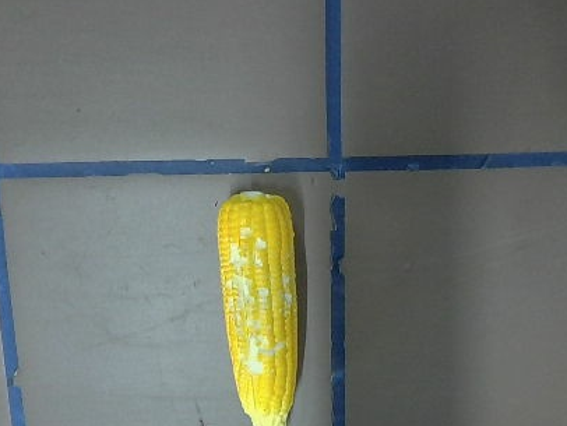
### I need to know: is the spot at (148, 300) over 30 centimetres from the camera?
Yes.

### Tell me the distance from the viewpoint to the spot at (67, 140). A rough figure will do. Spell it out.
Forty-four centimetres.

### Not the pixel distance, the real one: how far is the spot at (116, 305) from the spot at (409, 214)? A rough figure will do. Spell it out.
Twenty-two centimetres.

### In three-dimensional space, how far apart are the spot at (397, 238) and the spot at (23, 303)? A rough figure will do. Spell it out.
Twenty-seven centimetres.

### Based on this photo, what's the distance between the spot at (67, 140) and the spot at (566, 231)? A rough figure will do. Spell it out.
Thirty-five centimetres.

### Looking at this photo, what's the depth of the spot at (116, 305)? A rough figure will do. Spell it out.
Forty-six centimetres.

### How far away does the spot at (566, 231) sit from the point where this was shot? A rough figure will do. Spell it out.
Forty-five centimetres.

